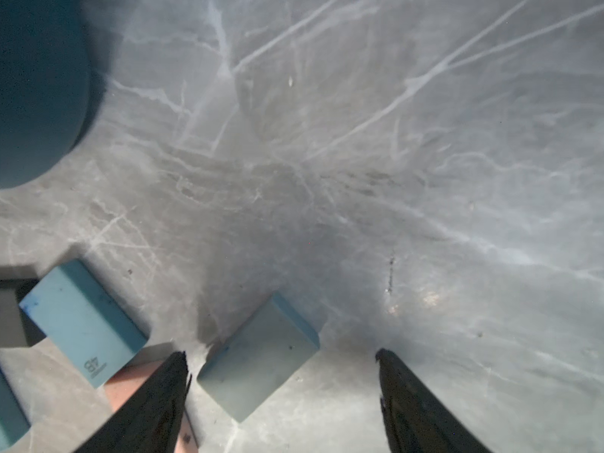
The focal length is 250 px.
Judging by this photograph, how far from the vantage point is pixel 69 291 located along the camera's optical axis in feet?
0.298

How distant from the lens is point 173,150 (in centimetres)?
9.3

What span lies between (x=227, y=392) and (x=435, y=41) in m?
0.140

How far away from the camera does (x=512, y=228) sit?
98mm

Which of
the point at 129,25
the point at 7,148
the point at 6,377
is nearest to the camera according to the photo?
the point at 7,148

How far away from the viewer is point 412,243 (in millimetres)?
99

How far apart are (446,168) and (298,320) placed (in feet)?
0.245

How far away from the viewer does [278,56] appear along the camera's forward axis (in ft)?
0.288

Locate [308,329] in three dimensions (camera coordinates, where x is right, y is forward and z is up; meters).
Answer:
(0.002, 0.099, -0.037)

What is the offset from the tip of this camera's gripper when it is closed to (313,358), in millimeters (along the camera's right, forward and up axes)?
(11, 11, -2)

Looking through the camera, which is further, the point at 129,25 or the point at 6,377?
the point at 6,377

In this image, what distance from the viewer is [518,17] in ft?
0.285

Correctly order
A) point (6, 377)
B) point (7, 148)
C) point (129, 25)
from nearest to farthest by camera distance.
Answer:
point (7, 148), point (129, 25), point (6, 377)

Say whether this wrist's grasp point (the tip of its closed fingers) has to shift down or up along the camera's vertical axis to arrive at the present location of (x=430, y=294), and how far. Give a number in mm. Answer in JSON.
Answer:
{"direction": "up", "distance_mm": 25}

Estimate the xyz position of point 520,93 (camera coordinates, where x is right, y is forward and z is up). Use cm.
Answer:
(7.3, 9.1, 4.2)

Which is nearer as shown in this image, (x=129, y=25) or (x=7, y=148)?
(x=7, y=148)

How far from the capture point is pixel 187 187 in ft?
0.311

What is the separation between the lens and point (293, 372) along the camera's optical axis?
0.097 m

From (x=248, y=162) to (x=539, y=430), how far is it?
6.00 inches

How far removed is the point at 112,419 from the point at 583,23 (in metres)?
0.177

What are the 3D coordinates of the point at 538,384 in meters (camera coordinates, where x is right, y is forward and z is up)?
(0.092, 0.108, -0.057)

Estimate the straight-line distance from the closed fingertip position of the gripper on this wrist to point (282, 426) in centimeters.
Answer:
3.6

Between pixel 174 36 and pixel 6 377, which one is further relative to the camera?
pixel 6 377

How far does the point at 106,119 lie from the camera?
0.090m

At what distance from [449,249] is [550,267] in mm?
36

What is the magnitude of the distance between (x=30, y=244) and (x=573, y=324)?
0.712 ft

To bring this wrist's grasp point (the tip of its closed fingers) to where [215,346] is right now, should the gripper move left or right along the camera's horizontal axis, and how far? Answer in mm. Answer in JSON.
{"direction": "left", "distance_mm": 30}
